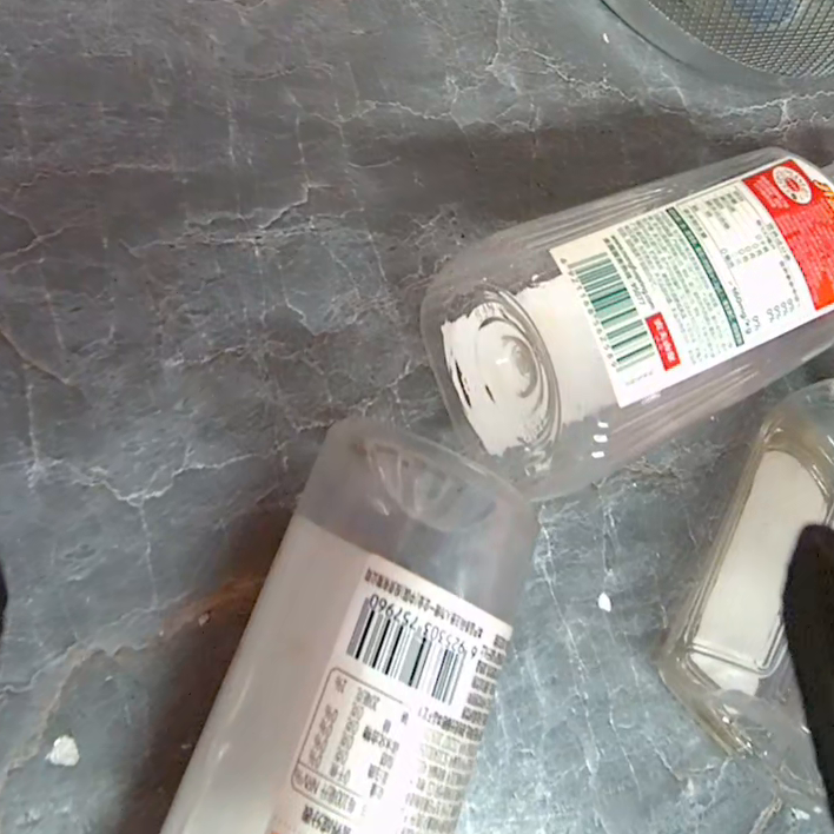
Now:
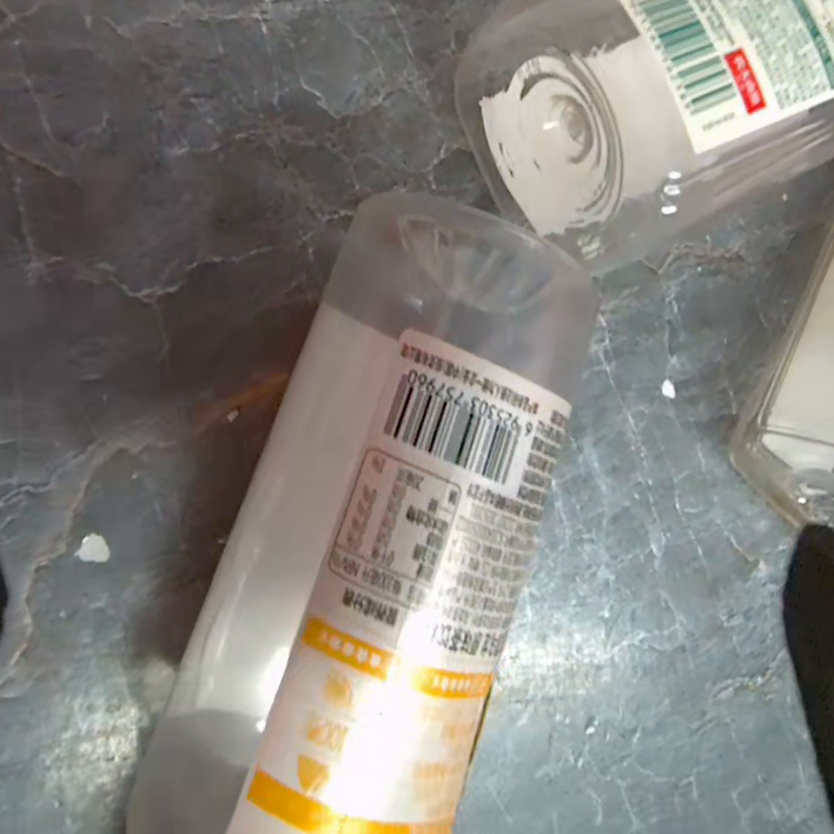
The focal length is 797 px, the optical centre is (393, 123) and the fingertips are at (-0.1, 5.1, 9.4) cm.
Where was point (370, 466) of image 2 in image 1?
[332, 685]
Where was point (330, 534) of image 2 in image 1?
[294, 751]
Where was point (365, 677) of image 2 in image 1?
out of view
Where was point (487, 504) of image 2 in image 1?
[434, 726]
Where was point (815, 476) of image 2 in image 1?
[737, 697]
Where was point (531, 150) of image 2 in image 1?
[485, 379]
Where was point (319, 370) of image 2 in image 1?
[289, 579]
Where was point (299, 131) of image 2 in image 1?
[282, 346]
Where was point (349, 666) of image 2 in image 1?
out of view
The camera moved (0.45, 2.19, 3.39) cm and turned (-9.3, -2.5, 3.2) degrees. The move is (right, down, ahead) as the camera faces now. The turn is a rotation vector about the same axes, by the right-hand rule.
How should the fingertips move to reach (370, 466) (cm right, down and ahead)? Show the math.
Same point in image 1: (332, 685)
Lens distortion: small, but non-square pixels can throw off triangulation
Depth by eye ≈ 14.4 cm
Right of the camera ≈ -0.4 cm
Down from the camera ≈ 5.8 cm
From the fingertips = (right, down, depth) − fingertips = (-0.4, 5.8, 14.4) − (-0.1, 5.1, 9.4) = (-0.3, 0.7, 5.0) cm
Between the fingers? no
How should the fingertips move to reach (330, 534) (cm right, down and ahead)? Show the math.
Same point in image 1: (294, 751)
Lens distortion: small, but non-square pixels can throw off triangulation
Depth by eye ≈ 14.2 cm
Right of the camera ≈ -1.1 cm
Down from the camera ≈ 6.9 cm
From the fingertips = (right, down, depth) − fingertips = (-1.1, 6.9, 14.2) − (-0.1, 5.1, 9.4) = (-1.0, 1.8, 4.8) cm
Between the fingers? no
